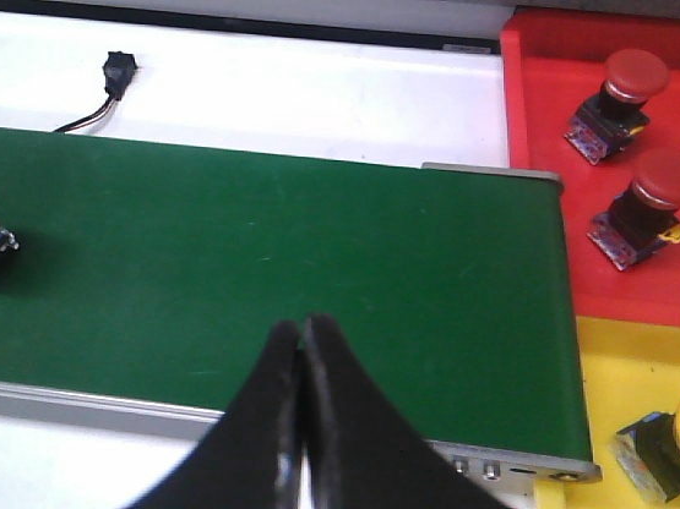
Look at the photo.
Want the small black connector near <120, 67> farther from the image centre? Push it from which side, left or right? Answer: right
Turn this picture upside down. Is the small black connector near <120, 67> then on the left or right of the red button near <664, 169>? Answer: right
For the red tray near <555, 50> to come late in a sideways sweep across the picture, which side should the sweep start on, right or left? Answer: left
